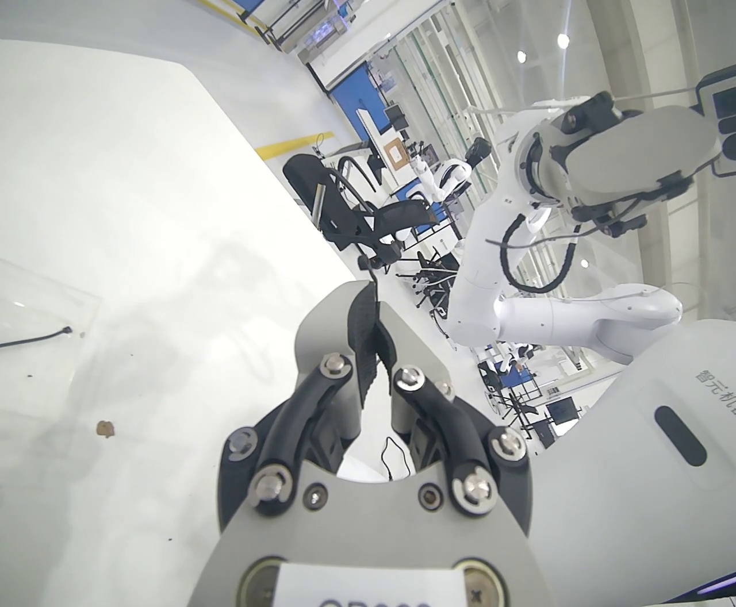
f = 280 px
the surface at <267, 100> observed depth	2.557 m
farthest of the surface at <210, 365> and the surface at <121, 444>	the surface at <210, 365>
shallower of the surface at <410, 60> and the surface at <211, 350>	the surface at <211, 350>
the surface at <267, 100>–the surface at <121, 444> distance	3.244 m
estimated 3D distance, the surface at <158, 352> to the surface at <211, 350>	0.053 m
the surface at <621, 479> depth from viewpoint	0.288 m
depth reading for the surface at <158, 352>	0.248 m
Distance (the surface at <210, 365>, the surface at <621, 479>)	0.475 m
